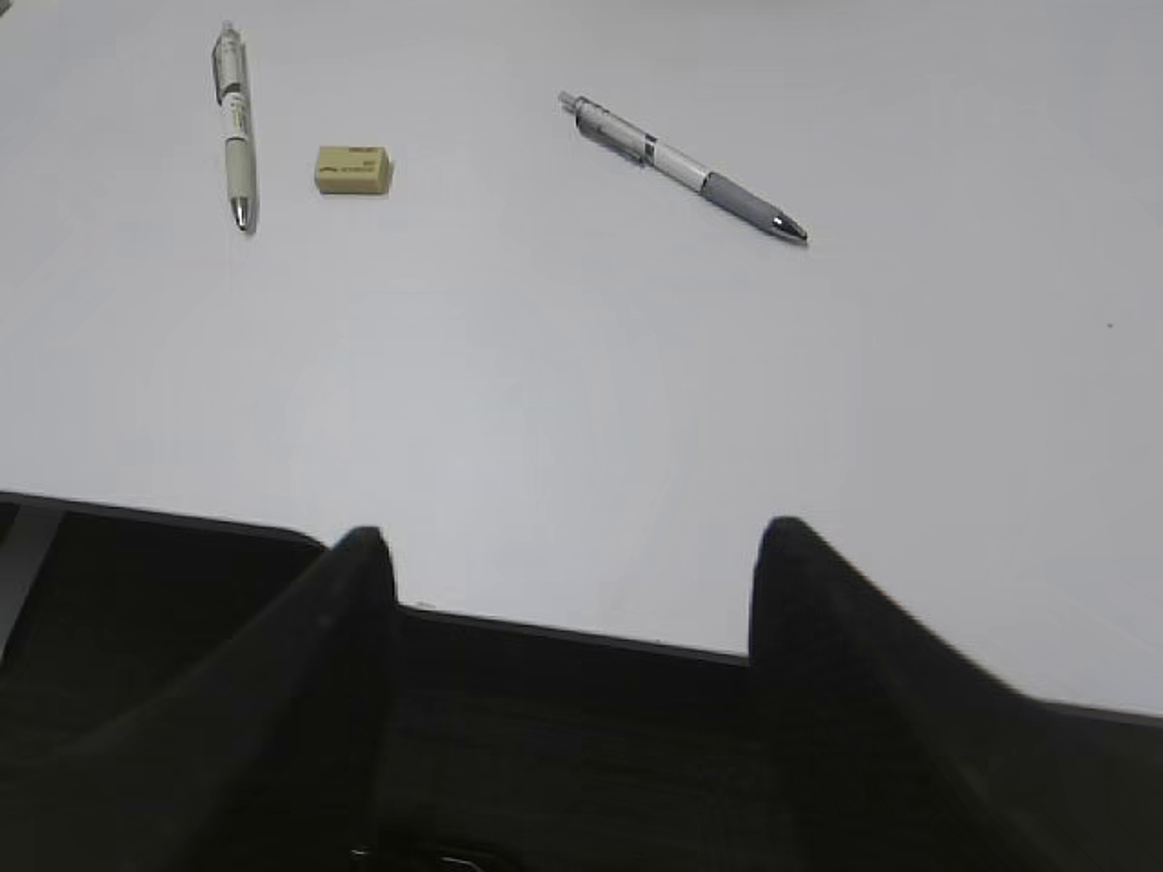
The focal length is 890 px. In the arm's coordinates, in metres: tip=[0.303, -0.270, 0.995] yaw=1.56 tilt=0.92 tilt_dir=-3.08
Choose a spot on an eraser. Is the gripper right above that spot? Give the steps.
Eraser: pixel (346, 171)
Spot straight below the gripper: (651, 847)
Gap right in the picture ≈ -0.124 m
Gap up in the picture ≈ 0.268 m
Picture right, in the arm's axes = (cos(yaw), sin(yaw)) = (cos(1.56), sin(1.56)) = (0.011, 1.000)
Picture up, in the arm's axes = (-sin(yaw), cos(yaw)) = (-1.000, 0.011)
Move = gap right · picture right + gap up · picture up = -0.124 · (0.011, 1.000) + 0.268 · (-1.000, 0.011) = (-0.269, -0.121) m
Goal = tip + move = (0.303, -0.270) + (-0.269, -0.121) = (0.034, -0.391) m
Length of the move = √((-0.269)² + (-0.121)²) = 0.295 m
Lined up (within 0.02 m)? 0.295 ≥ 0.02, so no
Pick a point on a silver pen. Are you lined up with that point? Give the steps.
Silver pen: pixel (600, 122)
Spot straight below the gripper: (651, 847)
Gap right in the picture ≈ -0.001 m
Gap up in the picture ≈ 0.293 m
Picture right, in the arm's axes = (cos(yaw), sin(yaw)) = (cos(1.56), sin(1.56)) = (0.011, 1.000)
Picture up, in the arm's axes = (-sin(yaw), cos(yaw)) = (-1.000, 0.011)
Move = gap right · picture right + gap up · picture up = -0.001 · (0.011, 1.000) + 0.293 · (-1.000, 0.011) = (-0.293, 0.002) m
Goal = tip + move = (0.303, -0.270) + (-0.293, 0.002) = (0.010, -0.268) m
Length of the move = √((-0.293)² + 0.002²) = 0.293 m
Lined up (within 0.02 m)? 0.293 ≥ 0.02, so no
